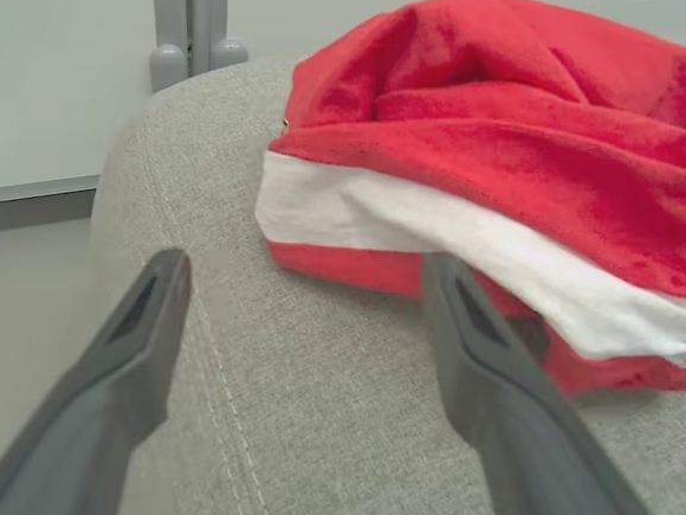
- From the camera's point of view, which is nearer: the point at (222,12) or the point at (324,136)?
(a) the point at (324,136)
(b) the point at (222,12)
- (a)
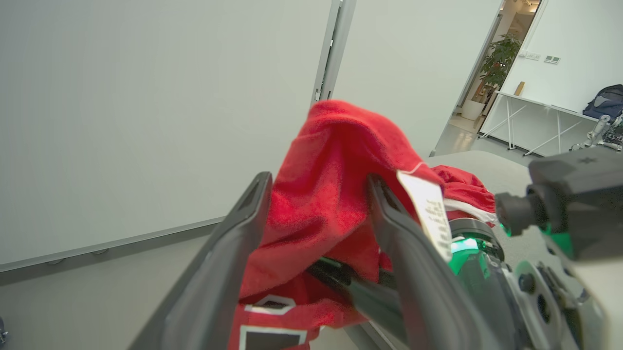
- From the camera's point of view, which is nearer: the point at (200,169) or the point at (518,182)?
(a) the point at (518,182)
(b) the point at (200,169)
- (b)
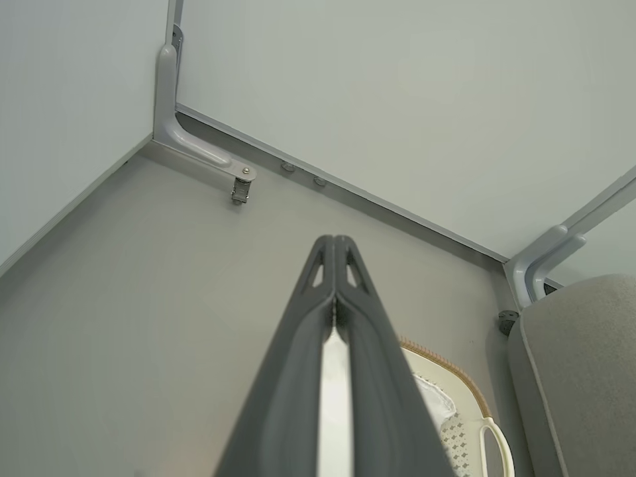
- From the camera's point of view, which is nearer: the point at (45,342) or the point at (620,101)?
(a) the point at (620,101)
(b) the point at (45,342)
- (b)
